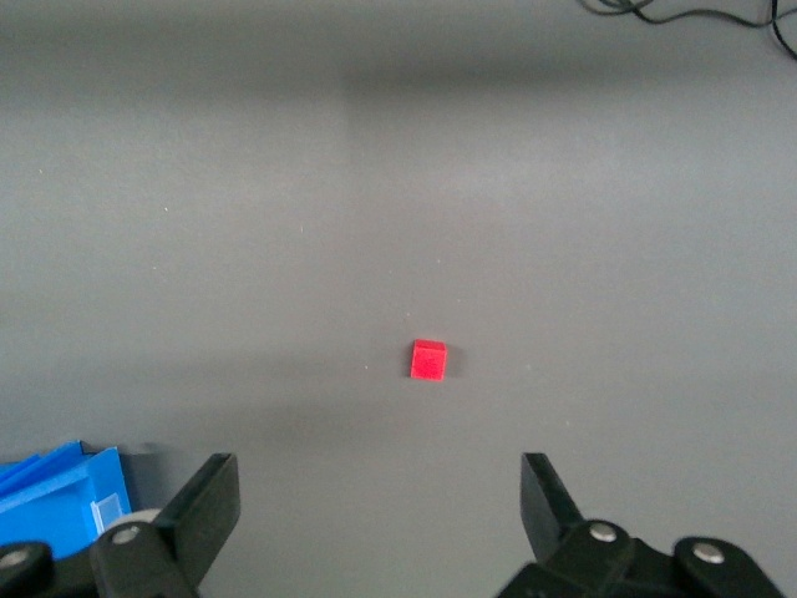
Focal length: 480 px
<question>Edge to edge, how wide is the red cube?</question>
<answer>Looks like 3.6 cm.</answer>
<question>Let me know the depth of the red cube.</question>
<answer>I'd say 53.6 cm.</answer>
